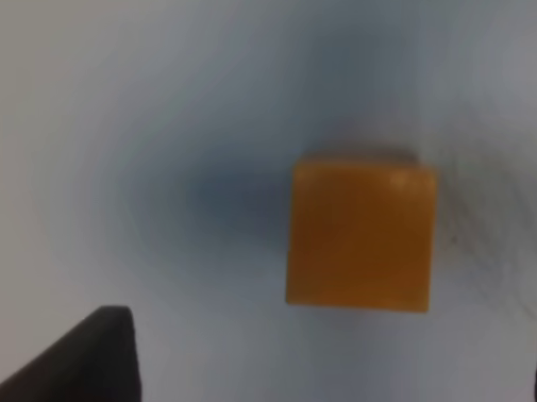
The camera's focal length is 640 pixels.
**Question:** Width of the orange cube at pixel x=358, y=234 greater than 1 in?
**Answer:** yes

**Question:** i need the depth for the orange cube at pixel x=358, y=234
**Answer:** 19.3 cm

